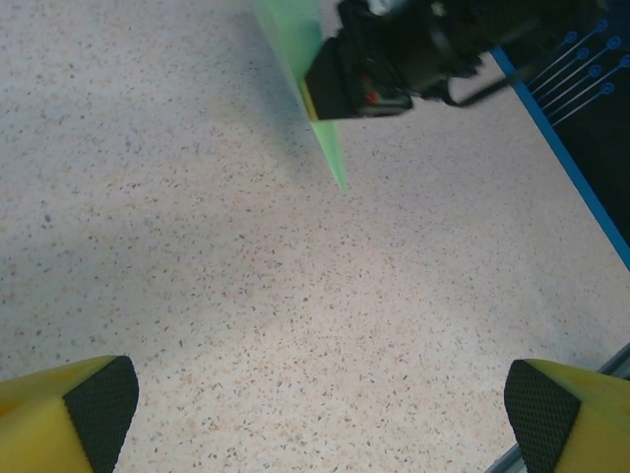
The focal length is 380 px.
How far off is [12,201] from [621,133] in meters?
0.810

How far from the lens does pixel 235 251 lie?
12.25 inches

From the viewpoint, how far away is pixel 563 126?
2.259 ft

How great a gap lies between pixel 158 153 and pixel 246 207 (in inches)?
3.33

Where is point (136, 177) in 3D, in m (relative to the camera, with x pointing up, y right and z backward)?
(0.046, -0.141, -0.300)

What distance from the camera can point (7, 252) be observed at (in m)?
0.242

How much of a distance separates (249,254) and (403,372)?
167 mm

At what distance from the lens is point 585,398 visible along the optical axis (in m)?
0.068

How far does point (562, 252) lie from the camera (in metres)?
0.522

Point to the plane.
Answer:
[295,44]

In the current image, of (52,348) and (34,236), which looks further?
(34,236)

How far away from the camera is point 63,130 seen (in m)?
0.290

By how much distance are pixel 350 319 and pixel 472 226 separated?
0.719 ft

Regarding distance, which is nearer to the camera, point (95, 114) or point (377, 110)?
point (377, 110)

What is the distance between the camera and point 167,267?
0.282 metres

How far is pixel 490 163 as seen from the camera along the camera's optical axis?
1.762ft

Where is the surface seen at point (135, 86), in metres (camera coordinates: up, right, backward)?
(0.132, -0.158, -0.335)
